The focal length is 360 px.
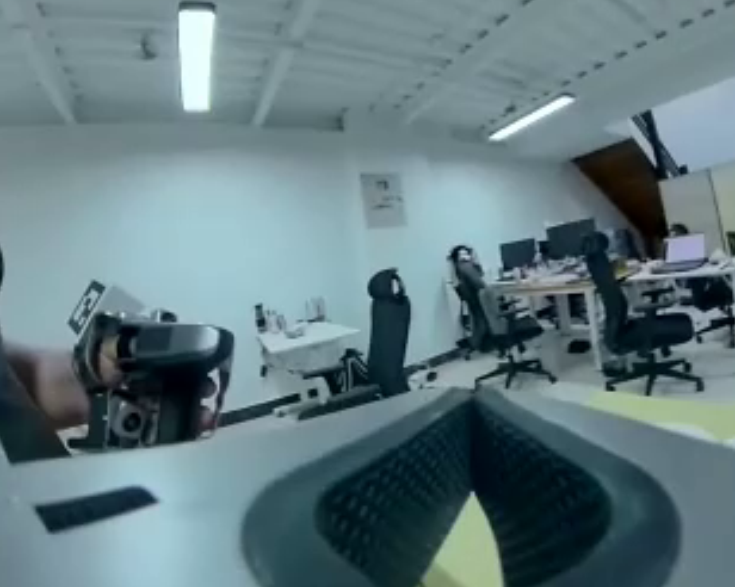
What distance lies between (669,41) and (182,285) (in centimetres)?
516.1

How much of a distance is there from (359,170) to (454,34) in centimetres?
174.2

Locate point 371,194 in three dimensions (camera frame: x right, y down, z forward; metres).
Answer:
(0.014, -1.046, 3.806)

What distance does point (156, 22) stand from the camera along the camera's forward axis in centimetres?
202.2

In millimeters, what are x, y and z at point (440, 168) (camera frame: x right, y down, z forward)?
(852, -1526, 4179)

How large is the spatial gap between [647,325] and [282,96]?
3.728 meters

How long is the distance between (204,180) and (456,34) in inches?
104.83

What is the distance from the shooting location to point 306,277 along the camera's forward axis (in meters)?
3.655

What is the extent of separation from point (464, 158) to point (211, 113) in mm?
3023

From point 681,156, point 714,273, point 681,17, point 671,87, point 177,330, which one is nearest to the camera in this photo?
point 177,330

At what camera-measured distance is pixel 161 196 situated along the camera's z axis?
325.0cm

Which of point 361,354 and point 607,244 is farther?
point 361,354

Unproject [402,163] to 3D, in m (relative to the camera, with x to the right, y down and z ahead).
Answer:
(0.356, -1.474, 3.954)

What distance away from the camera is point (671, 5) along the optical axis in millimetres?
1675

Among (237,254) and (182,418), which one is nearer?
(182,418)

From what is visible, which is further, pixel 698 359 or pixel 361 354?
pixel 361 354

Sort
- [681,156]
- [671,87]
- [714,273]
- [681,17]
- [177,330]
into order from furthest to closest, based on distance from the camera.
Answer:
[681,156]
[671,87]
[681,17]
[714,273]
[177,330]

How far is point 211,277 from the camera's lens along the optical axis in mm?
3397

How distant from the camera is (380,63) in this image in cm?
284.6

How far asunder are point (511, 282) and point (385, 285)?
2.195m

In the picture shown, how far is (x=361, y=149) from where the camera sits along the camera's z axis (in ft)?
12.404

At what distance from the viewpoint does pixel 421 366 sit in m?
3.998

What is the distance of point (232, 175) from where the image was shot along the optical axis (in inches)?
135.69
